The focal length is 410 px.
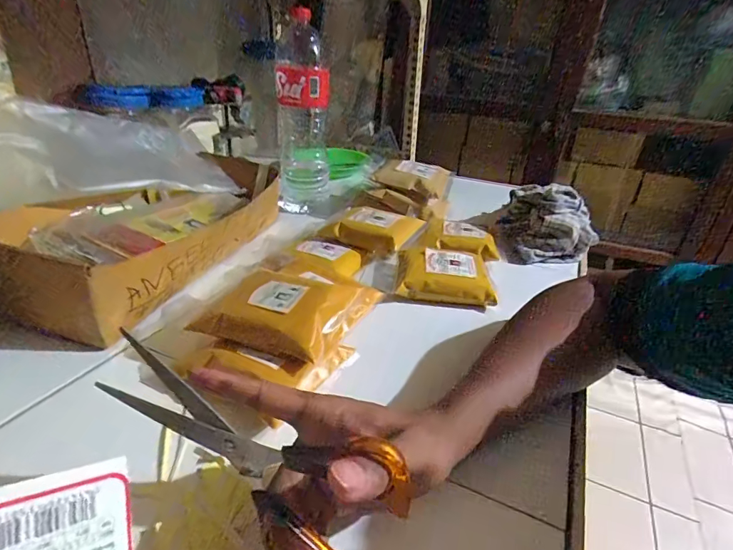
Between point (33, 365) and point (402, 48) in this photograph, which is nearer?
point (33, 365)

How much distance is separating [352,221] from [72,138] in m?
0.367

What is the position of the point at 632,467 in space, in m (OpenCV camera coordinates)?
(0.827, 0.599, 1.277)

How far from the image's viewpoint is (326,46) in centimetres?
127.8

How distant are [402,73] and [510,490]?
1.216 meters

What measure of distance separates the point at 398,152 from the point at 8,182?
87.6cm

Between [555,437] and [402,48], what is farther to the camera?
[402,48]

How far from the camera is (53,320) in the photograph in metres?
0.390

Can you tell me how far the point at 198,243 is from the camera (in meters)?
0.455

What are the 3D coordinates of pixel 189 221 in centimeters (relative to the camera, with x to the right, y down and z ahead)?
(-23.3, -7.0, 54.1)

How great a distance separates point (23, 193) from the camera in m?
0.447

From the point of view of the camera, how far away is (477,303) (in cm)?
49.7

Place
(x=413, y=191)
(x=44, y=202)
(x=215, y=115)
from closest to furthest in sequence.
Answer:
(x=44, y=202)
(x=413, y=191)
(x=215, y=115)

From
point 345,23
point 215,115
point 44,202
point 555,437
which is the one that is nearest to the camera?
point 555,437

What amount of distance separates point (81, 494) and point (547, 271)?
1.957 ft

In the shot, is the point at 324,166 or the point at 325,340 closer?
the point at 325,340

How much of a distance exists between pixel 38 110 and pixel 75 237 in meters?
0.191

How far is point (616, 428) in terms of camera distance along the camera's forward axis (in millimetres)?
1322

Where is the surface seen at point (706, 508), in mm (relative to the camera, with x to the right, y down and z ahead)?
(897, 616, 1085)

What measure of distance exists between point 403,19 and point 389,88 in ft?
1.374

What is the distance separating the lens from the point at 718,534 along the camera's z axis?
3.437 ft

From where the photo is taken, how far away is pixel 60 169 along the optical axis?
1.563 feet

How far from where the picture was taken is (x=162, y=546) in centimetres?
24.3
